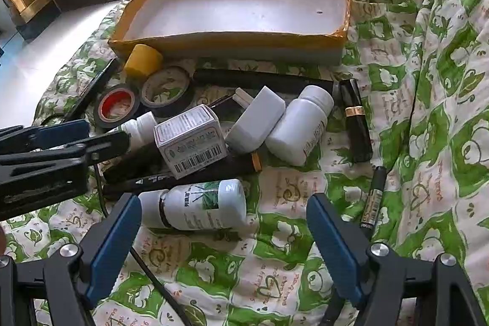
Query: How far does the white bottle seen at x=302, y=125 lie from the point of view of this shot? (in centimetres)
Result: The depth is 18.7 centimetres.
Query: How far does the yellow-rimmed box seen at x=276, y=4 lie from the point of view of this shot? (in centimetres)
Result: The depth is 30.9 centimetres.
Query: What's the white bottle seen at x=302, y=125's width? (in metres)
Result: About 0.033 metres, judging by the image.
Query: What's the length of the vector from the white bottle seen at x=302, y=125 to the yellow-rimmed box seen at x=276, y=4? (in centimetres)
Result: It comes to 20.0 centimetres.
